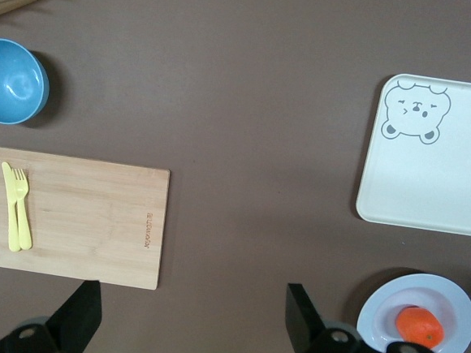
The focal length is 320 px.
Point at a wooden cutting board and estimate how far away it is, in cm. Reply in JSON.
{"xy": [96, 213], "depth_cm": 58.7}
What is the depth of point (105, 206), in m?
0.58
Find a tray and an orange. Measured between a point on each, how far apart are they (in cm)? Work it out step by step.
Tray: at (416, 187), depth ≈ 57.6 cm
Orange: at (417, 325), depth ≈ 57.5 cm
Offset across the image ≈ 25.5 cm
Depth offset = 57.6 − 57.5 = 0.1 cm
Distance = √(offset across the image² + depth offset²) = √(25.5² + 0.1²) = 25.5 cm
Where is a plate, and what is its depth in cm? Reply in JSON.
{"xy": [432, 292], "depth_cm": 60.5}
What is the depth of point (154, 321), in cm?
63.7
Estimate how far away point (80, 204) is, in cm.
58.5
